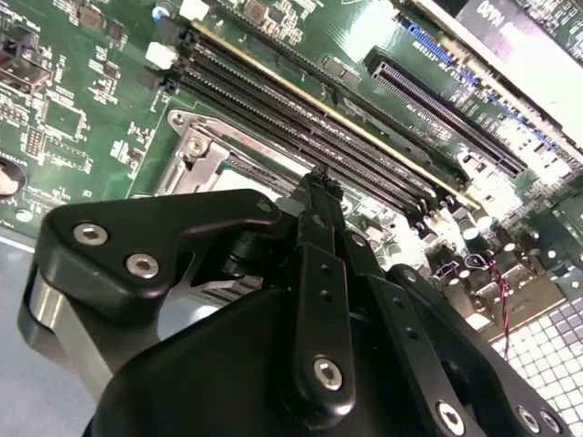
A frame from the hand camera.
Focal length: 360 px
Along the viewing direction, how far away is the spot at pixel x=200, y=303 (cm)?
about 24.8 cm

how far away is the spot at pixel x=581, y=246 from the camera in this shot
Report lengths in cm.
about 18.7 cm

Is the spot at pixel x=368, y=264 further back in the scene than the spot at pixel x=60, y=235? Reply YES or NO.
YES

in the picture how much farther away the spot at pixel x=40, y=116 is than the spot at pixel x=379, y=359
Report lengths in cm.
about 8.3 cm

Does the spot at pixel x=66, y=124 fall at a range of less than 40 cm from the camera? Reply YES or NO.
YES

